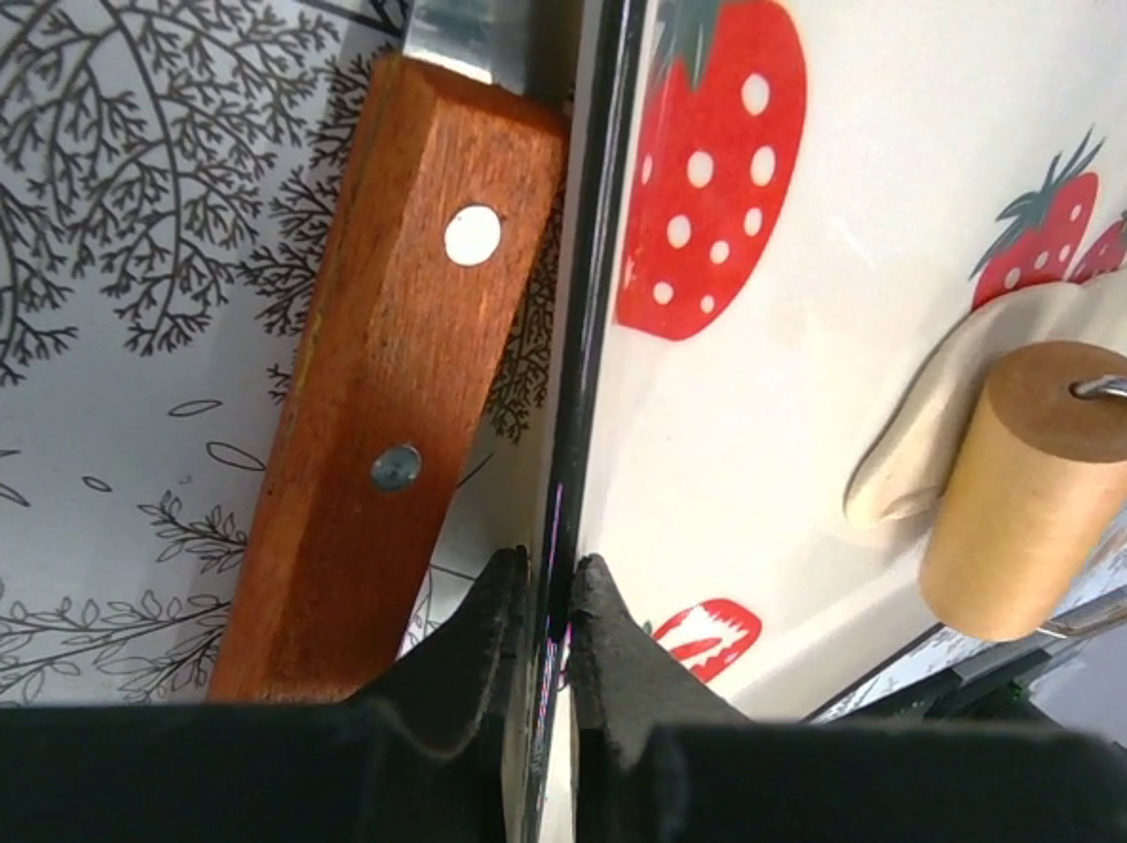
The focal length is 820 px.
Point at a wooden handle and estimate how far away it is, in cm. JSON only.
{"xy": [455, 143], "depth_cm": 8.2}
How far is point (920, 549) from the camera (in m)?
0.286
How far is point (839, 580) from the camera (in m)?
0.254
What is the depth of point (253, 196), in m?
0.087
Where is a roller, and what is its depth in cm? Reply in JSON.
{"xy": [1076, 409], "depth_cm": 20.7}
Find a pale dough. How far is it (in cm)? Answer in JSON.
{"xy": [1088, 312], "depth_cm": 24.8}
